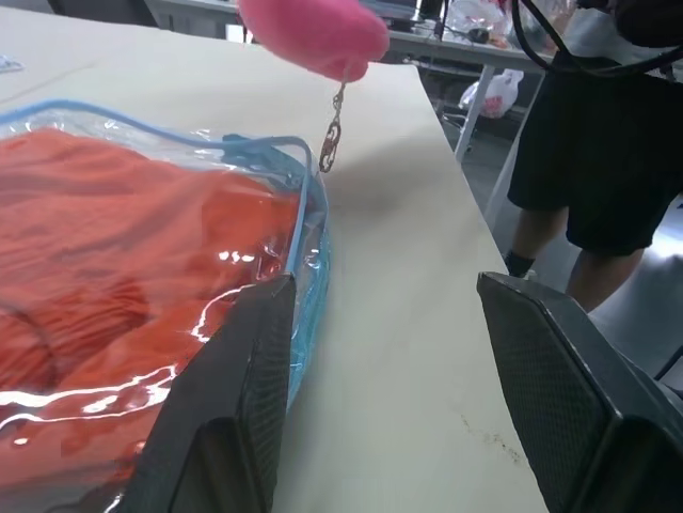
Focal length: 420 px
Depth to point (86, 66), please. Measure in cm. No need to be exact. approx. 47 cm
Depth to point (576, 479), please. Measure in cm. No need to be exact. approx. 6 cm
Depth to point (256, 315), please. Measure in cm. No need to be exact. approx. 7 cm
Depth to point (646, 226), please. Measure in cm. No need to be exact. approx. 88 cm
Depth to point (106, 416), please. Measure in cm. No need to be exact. approx. 12 cm
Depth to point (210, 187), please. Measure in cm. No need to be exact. approx. 23 cm
